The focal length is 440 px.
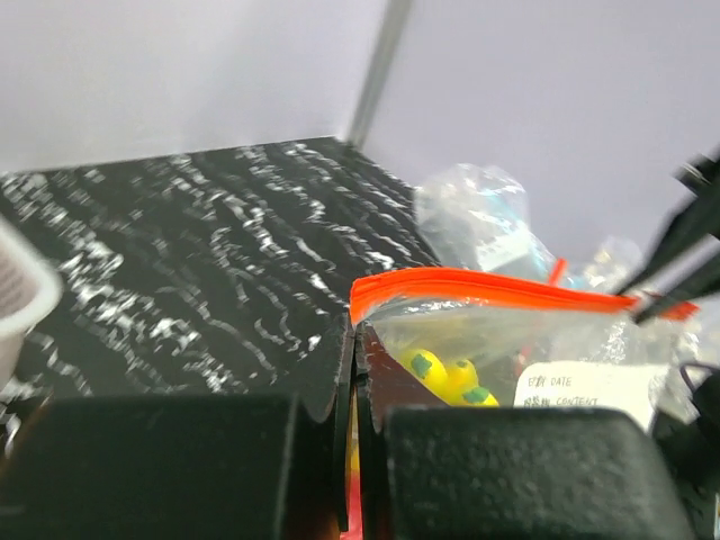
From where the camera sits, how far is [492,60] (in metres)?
0.78

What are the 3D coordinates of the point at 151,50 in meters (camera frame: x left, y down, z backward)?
(0.280, -0.298, -0.577)

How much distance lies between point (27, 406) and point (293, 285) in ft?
1.66

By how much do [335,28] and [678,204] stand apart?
0.64 meters

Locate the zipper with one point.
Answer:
(505, 290)

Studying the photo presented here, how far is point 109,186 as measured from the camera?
0.58m

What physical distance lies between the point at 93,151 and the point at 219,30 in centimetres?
24.8

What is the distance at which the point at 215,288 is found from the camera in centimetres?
49.1

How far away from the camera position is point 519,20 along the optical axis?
73.0cm

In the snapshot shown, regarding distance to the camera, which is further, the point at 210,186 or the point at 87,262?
the point at 210,186

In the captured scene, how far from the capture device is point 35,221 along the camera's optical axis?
489 millimetres

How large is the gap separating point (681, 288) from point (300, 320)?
14.41 inches

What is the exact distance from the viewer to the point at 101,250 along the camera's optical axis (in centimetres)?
48.4

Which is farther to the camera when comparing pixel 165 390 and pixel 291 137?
pixel 291 137

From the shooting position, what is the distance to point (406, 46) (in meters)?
0.87

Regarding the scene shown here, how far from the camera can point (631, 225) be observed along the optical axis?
0.71m

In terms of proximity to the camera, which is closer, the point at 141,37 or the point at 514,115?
the point at 141,37

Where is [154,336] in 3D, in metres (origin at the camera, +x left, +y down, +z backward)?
(0.198, 0.060, -0.417)
